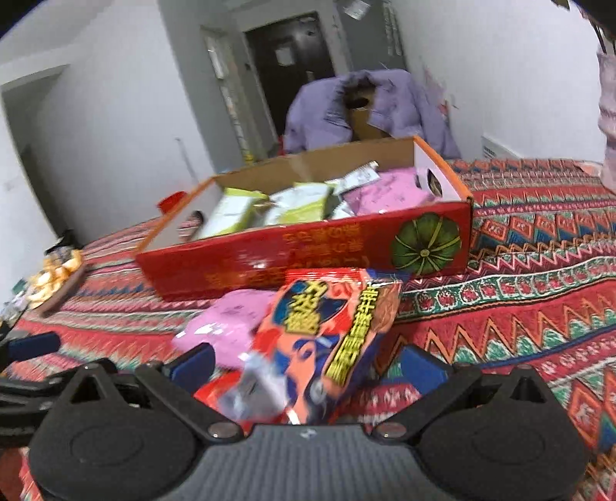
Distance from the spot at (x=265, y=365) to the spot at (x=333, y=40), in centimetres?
464.6 cm
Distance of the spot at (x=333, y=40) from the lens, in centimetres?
312.5 cm
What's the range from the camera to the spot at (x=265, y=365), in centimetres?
16.2 cm
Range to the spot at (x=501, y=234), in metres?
0.240 m
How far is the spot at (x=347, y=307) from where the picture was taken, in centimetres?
19.1 cm
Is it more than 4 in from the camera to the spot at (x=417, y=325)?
Yep
